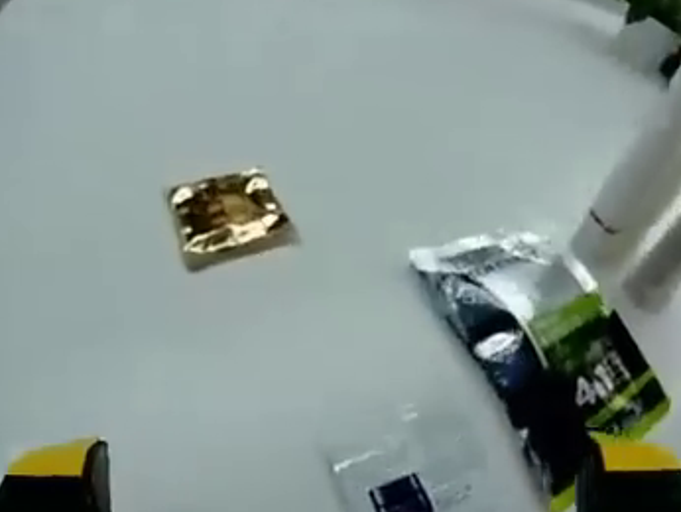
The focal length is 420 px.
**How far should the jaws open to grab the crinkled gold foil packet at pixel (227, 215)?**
~61 millimetres.

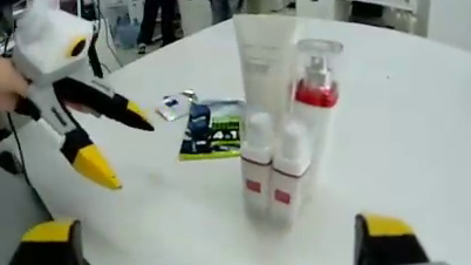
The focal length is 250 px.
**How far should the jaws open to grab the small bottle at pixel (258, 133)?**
~25 millimetres.

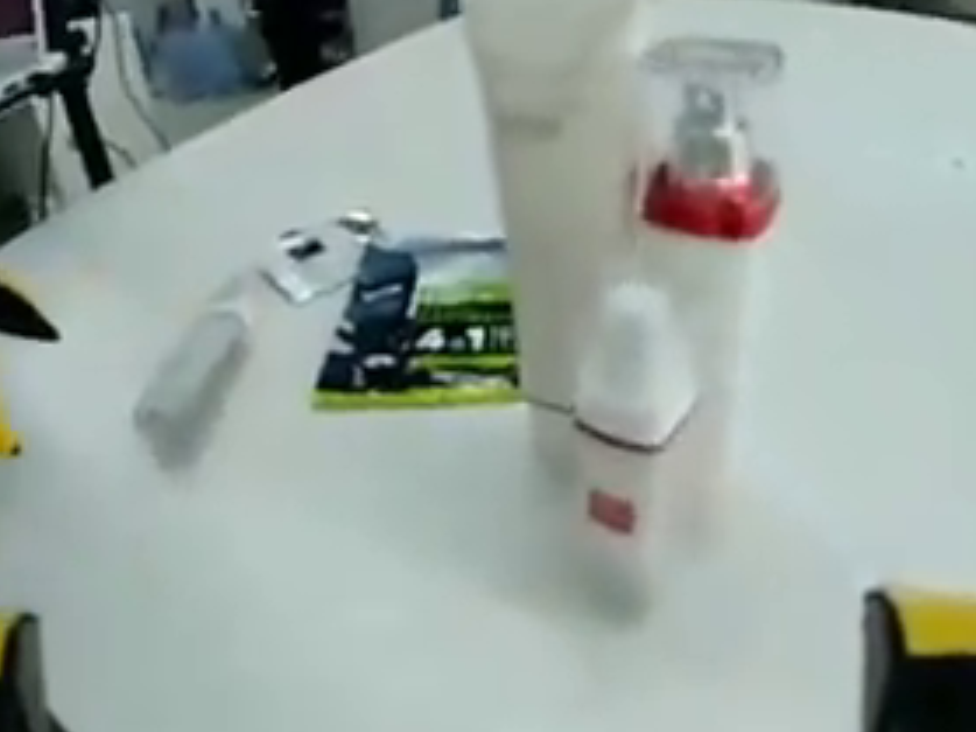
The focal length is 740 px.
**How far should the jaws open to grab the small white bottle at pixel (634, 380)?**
~29 millimetres.

